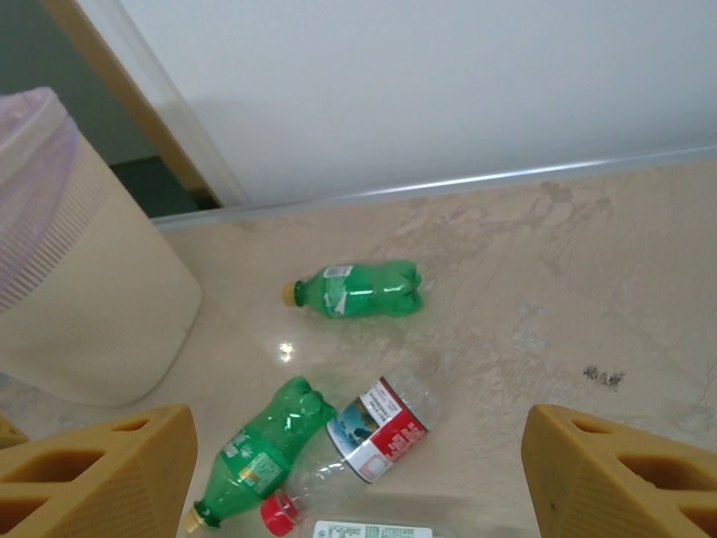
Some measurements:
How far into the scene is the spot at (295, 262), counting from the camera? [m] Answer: 0.61 m.
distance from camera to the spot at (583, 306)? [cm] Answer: It's about 43 cm away.
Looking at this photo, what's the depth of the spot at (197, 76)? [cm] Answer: Approximately 65 cm.
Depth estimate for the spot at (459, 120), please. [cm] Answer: 62 cm.
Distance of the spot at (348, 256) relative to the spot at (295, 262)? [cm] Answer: I get 8 cm.
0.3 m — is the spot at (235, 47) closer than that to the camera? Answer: Nope
